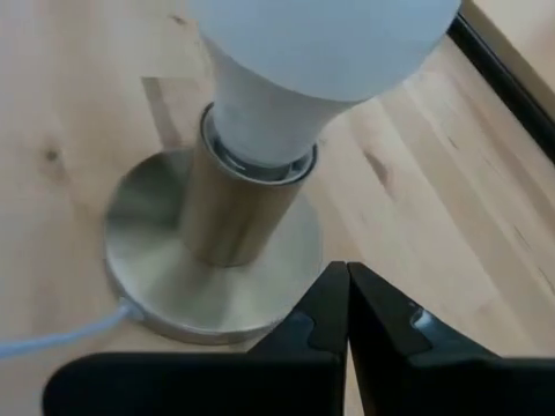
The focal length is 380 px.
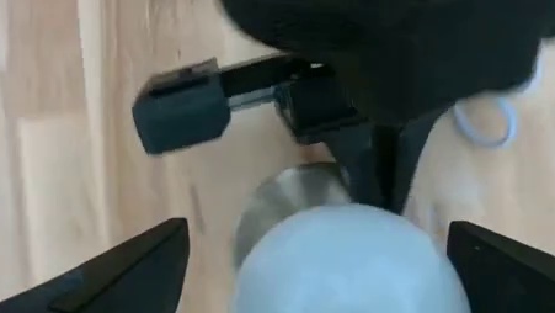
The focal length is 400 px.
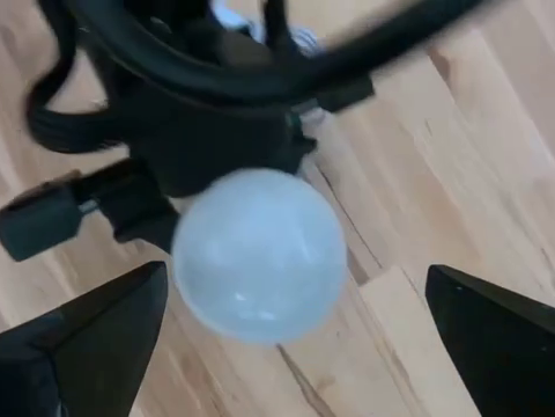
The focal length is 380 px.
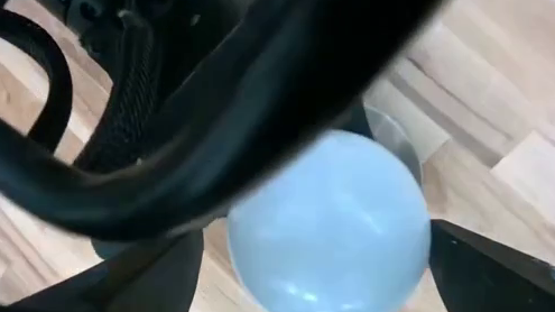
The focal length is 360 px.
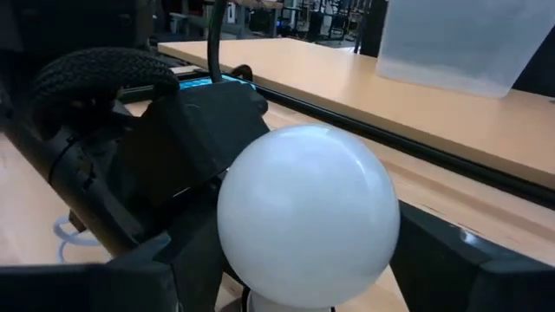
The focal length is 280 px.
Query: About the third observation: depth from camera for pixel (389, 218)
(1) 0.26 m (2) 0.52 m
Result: (1)
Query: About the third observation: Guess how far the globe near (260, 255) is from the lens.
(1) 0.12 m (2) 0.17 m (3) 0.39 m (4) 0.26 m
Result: (1)
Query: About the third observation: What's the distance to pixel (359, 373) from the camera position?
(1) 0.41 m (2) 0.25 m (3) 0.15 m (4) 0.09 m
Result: (2)
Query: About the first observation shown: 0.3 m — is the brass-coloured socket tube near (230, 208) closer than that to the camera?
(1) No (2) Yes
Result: (2)
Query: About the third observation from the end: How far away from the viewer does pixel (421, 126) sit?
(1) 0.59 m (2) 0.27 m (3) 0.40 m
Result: (2)
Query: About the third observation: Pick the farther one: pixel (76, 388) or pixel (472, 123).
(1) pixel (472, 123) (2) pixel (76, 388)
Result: (1)
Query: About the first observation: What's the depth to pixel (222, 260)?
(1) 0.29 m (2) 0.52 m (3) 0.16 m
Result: (3)
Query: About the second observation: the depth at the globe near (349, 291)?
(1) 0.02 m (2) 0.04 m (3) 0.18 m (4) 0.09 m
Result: (4)
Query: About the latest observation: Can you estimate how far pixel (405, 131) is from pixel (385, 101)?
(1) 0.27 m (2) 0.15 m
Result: (2)
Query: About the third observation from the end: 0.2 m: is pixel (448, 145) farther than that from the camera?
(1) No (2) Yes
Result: (2)
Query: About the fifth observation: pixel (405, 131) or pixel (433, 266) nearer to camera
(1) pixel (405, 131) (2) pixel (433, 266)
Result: (2)
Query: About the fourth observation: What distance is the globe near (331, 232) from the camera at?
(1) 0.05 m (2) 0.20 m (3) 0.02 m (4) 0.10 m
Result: (4)
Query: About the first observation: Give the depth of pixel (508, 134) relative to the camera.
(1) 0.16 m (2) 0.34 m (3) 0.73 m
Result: (2)
